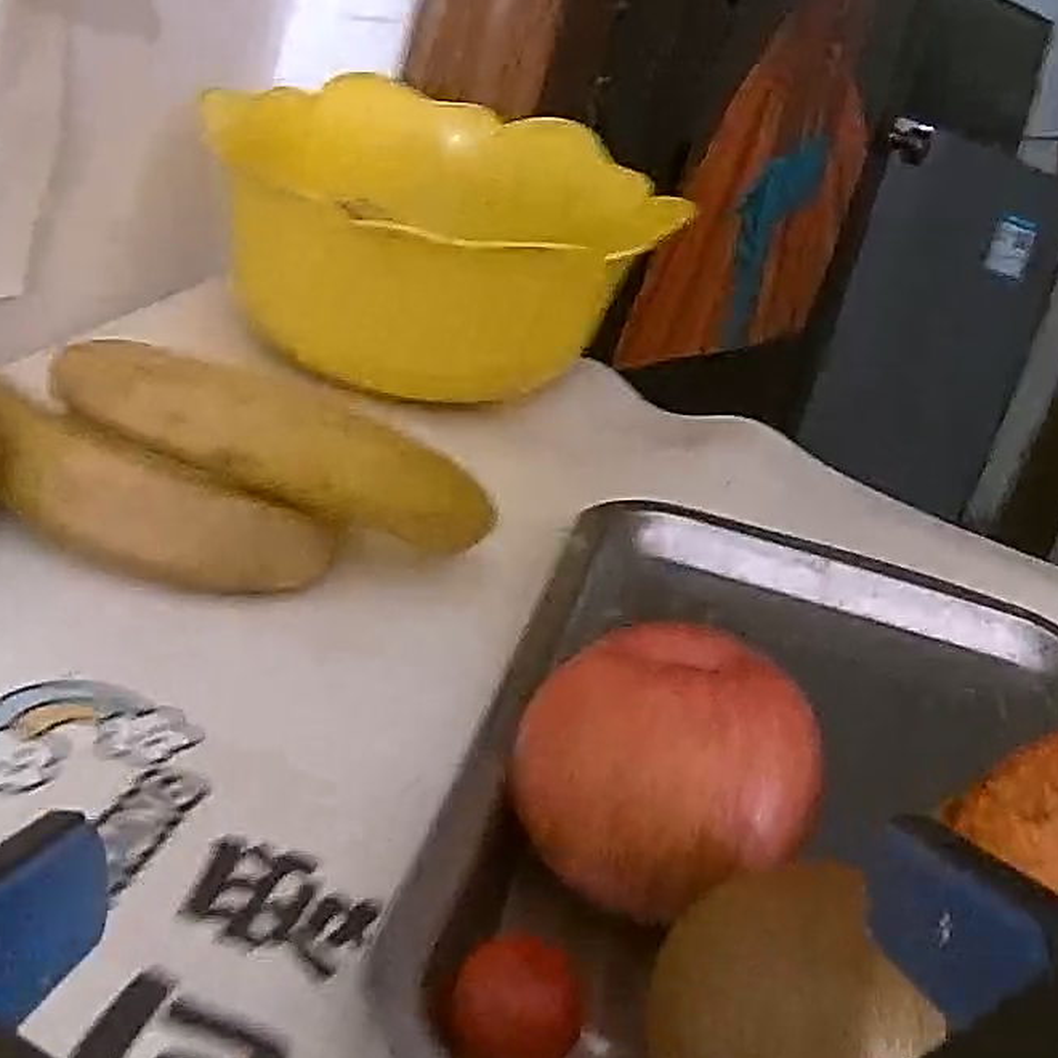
Give me the longest visible dimension of the banana near (x=258, y=432). Give it in mm. A rough figure will do. Just the number.
=> 141
Teleop here, how wide is the banana near (x=258, y=432) so I can set the jaws (mm)? A rough figure will do. Just the number.
=> 35
What's the distance between the yellow scalloped bowl near (x=411, y=244) and the banana near (x=258, y=432) (mm)? A rough figure will do. Just the number.
=> 143
